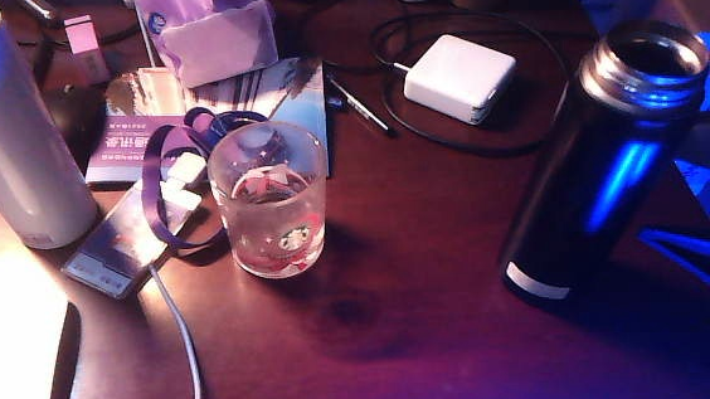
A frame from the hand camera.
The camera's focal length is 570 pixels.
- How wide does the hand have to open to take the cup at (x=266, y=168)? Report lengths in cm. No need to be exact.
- Approximately 7 centimeters
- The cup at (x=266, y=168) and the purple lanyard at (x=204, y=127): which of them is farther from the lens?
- The purple lanyard
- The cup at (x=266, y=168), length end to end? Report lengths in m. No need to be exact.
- Approximately 0.11 meters
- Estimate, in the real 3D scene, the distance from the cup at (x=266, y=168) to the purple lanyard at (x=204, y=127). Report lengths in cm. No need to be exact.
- Approximately 14 centimeters
